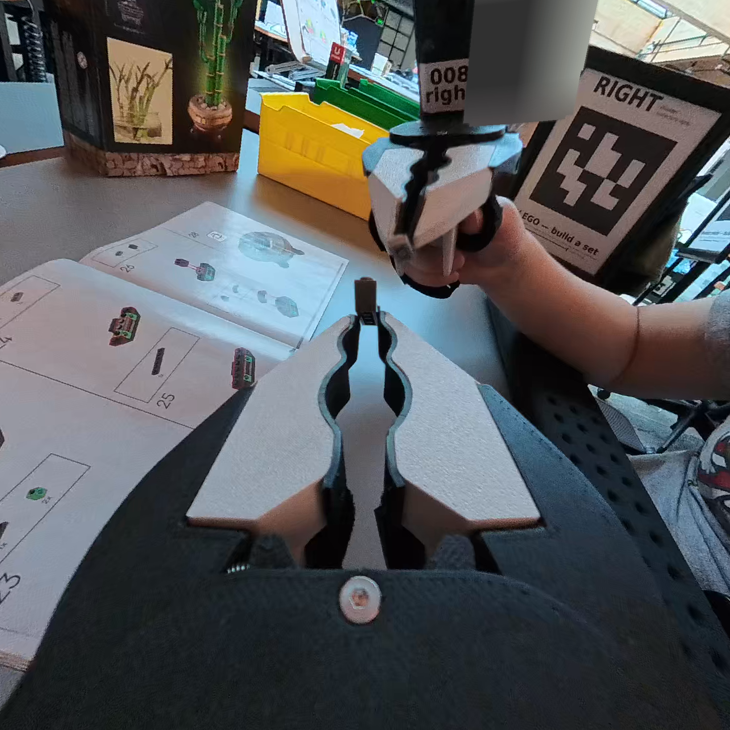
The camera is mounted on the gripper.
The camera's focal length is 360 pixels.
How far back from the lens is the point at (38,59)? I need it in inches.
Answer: 66.7in
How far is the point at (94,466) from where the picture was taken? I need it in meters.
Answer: 0.173m
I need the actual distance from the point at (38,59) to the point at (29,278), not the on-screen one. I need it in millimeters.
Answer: 2462mm
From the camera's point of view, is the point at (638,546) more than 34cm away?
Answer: Nope
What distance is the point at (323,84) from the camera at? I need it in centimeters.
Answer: 75.7cm
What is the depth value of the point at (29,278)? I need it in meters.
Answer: 0.227m
